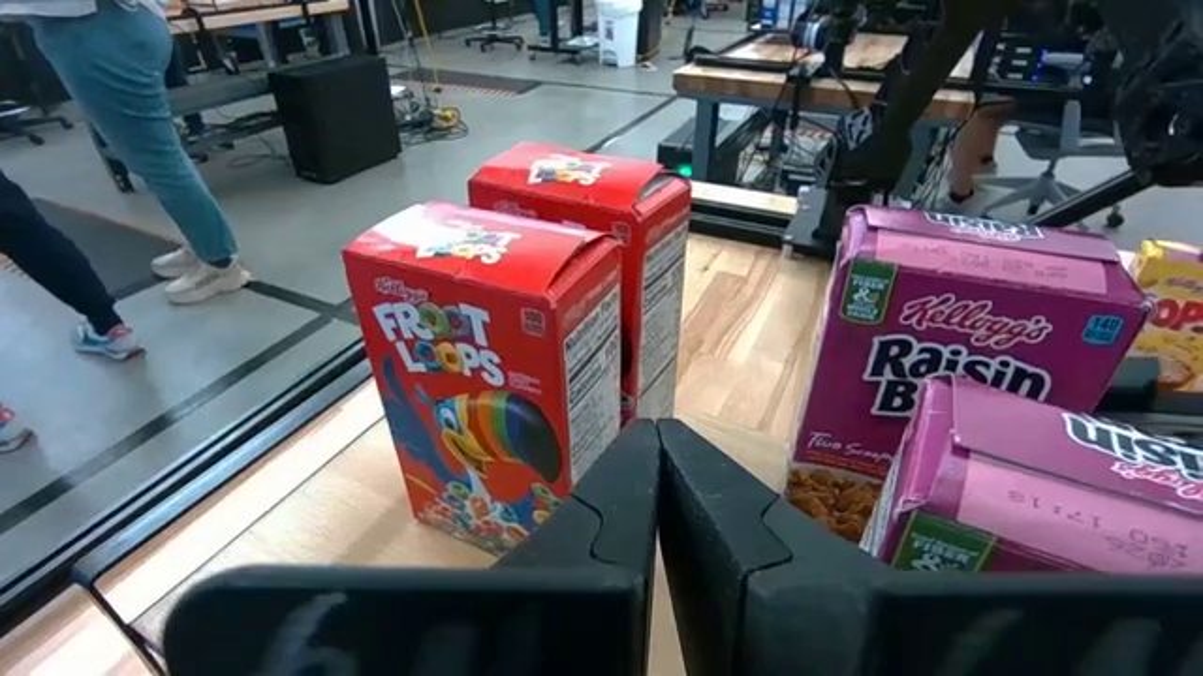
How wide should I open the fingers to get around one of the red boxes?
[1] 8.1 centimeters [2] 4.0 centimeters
[1]
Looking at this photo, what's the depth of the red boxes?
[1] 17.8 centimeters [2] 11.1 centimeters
[1]
